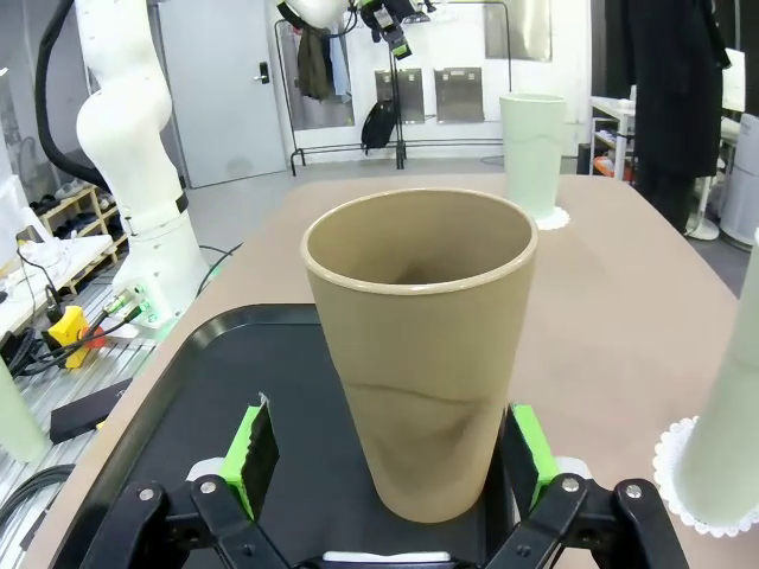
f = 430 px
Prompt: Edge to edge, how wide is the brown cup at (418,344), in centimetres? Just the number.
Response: 7.0

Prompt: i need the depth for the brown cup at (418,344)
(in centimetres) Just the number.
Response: 13.0

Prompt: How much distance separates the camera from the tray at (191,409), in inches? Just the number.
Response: 11.9

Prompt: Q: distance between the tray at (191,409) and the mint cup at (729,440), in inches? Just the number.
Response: 13.9

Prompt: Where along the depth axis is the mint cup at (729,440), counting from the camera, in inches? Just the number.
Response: 6.1

